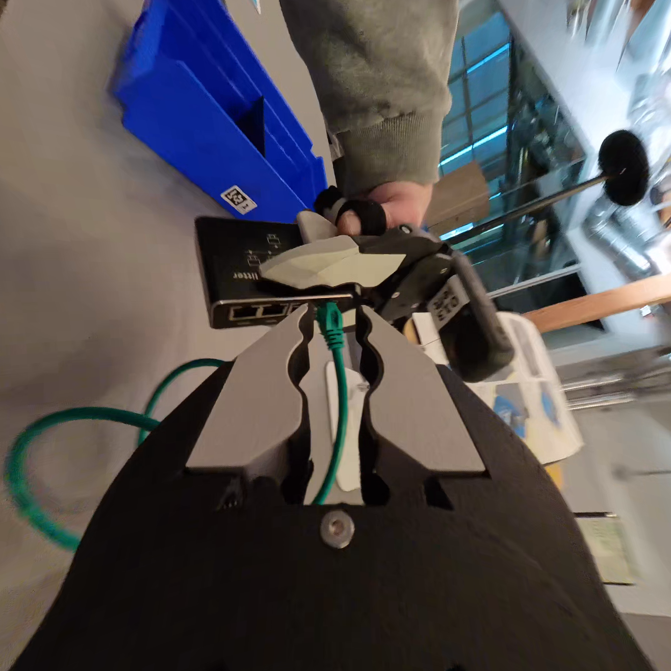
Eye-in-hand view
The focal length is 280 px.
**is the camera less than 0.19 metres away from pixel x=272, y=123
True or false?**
False

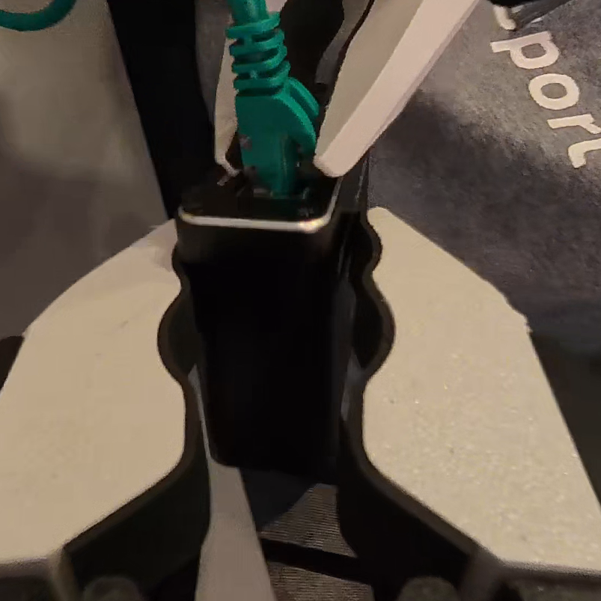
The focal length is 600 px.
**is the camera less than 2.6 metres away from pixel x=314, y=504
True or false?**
True

